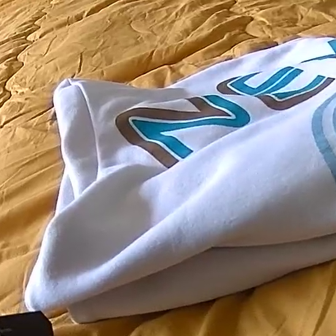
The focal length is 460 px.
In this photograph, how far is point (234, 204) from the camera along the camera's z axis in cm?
20.0

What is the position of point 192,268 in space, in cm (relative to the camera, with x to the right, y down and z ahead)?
(1.1, 4.7, 21.5)

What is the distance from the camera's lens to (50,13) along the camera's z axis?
1.000 meters

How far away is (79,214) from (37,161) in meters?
0.223

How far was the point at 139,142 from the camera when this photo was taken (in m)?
0.310

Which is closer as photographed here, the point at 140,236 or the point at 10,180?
the point at 140,236

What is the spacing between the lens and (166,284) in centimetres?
22.0

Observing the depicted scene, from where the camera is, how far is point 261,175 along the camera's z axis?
205 millimetres

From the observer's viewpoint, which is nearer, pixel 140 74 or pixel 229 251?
pixel 229 251

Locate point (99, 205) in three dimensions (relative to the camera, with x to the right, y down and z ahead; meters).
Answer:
(-0.035, 0.018, 0.235)

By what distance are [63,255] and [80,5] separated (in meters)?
0.880

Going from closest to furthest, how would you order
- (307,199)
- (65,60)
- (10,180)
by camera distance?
(307,199) < (10,180) < (65,60)

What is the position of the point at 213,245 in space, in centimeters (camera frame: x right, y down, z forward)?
(2.0, 3.4, 20.0)

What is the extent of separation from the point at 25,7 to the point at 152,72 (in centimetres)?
84.9

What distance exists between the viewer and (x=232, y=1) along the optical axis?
697mm

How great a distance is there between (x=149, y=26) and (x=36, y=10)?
59.1 cm

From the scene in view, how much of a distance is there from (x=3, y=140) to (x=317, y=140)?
0.394 metres

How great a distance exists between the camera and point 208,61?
516mm

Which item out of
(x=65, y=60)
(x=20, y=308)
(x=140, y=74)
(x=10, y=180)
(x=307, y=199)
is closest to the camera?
(x=307, y=199)

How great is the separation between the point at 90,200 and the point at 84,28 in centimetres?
55.1

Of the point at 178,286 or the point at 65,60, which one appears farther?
the point at 65,60

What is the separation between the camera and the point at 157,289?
0.221 m

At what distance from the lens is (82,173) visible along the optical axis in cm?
29.1
